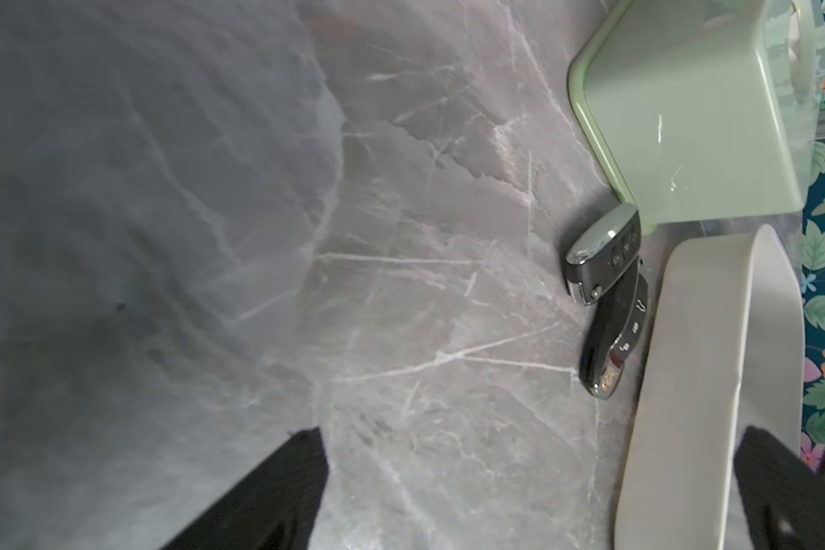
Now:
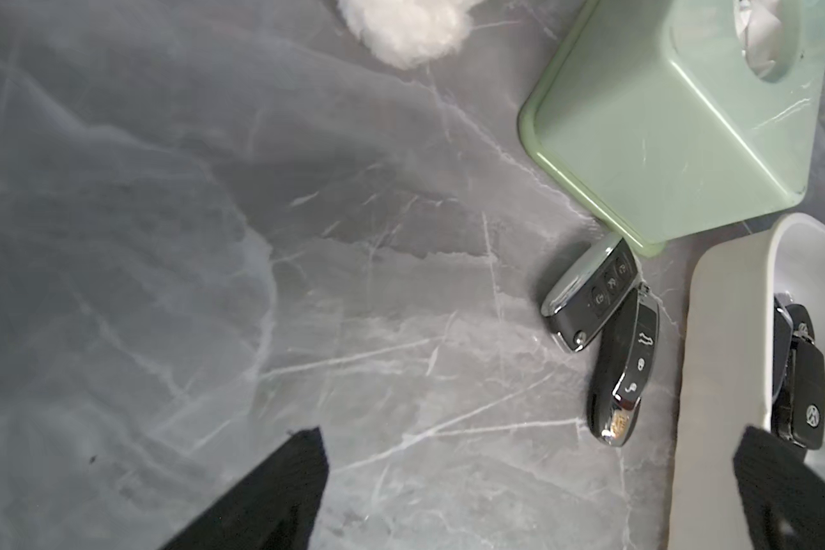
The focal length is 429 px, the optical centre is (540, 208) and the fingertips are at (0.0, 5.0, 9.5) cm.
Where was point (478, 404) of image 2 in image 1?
[502, 336]
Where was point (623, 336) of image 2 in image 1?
[624, 299]
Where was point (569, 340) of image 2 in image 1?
[585, 292]
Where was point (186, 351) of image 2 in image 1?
[244, 205]
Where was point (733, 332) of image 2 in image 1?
[709, 318]
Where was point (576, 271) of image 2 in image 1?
[602, 229]
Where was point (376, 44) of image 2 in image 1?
out of view
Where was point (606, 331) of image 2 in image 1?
[610, 292]
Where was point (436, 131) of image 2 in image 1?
[504, 54]
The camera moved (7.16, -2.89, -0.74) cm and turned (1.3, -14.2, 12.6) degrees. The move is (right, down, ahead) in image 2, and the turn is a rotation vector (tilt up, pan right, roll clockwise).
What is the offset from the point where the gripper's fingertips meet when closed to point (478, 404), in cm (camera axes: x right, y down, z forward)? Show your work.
Match in image 1: (502, 336)
Lens distortion: small
Without the rotation = (502, 336) rotated by (-1.3, 14.2, -12.6) degrees = (639, 342)
Shift in x = 639 − 478 = 161 px
Pixels from centre = 639 − 540 = 99 px
Depth = (focal length × move right − pixels from centre × move ahead) ÷ shift = (429 × 7.16 − 99 × (-0.74)) ÷ 161 = (3071.64 − (-73.26)) ÷ 161 = 3144.9 ÷ 161 = 19.5 cm
Right of the camera ≈ -2.8 cm
Down from the camera ≈ 8.4 cm
From the fingertips = (right, down, depth) − fingertips = (-2.8, 8.4, 19.5) − (0.0, 5.0, 9.5) = (-2.8, 3.4, 10.0) cm
If I closed now, would that point be between the fingertips? no
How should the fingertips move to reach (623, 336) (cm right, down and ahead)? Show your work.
Match in image 1: (624, 299)
Lens distortion: small
Without the rotation = (624, 299) rotated by (-1.3, 14.2, -12.6) degrees = (764, 283)
Shift in x = 764 − 623 = 141 px
Pixels from centre = 764 − 540 = 224 px
Depth = (focal length × move right − pixels from centre × move ahead) ÷ shift = (429 × 7.16 − 224 × (-0.74)) ÷ 141 = (3071.64 − (-165.76)) ÷ 141 = 3237.4 ÷ 141 = 23.0 cm
Right of the camera ≈ 4.5 cm
Down from the camera ≈ 6.4 cm
From the fingertips = (right, down, depth) − fingertips = (4.5, 6.4, 23.0) − (0.0, 5.0, 9.5) = (4.5, 1.4, 13.5) cm
If I closed now, would that point be between the fingertips? no
